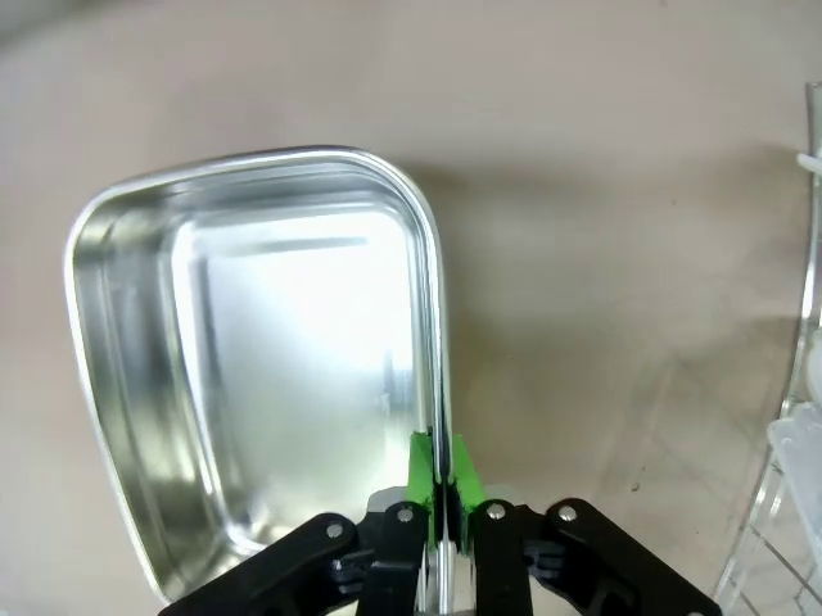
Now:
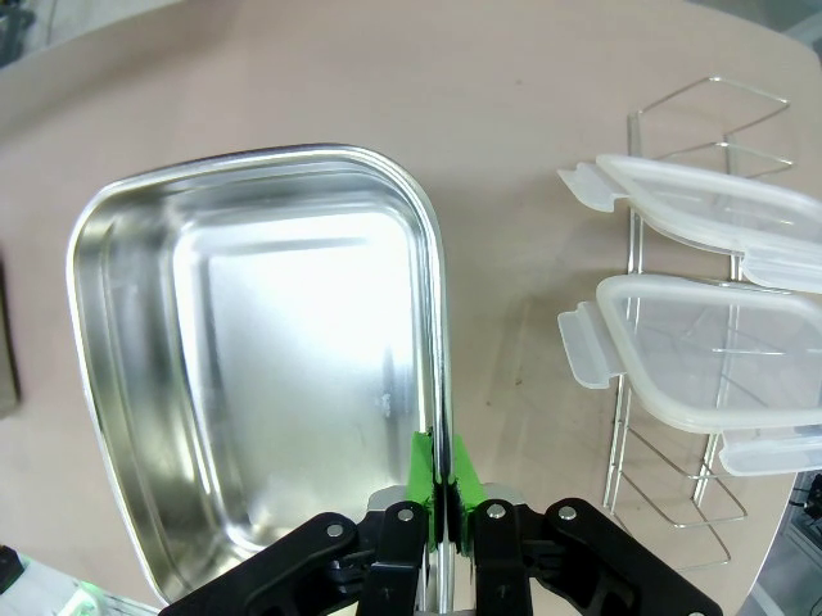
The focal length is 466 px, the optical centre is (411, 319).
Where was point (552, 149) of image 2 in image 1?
[717, 116]
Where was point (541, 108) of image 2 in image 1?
[698, 48]
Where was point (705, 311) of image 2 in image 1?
out of view
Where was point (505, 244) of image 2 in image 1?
[644, 269]
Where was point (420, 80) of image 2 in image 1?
out of view
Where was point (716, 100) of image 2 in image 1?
out of view
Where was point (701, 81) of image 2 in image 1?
out of view
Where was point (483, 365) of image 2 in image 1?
[587, 463]
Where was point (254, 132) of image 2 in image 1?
[215, 63]
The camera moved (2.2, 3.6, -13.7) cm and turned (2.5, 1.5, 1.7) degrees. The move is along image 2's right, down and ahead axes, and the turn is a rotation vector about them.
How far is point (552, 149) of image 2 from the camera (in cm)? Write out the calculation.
Same point in image 1: (717, 116)
Lens distortion: too large to triangulate
Estimated depth: about 29.2 cm
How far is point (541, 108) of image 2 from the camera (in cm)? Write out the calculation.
Same point in image 1: (698, 48)
Lens distortion: too large to triangulate
Estimated depth: about 28.8 cm
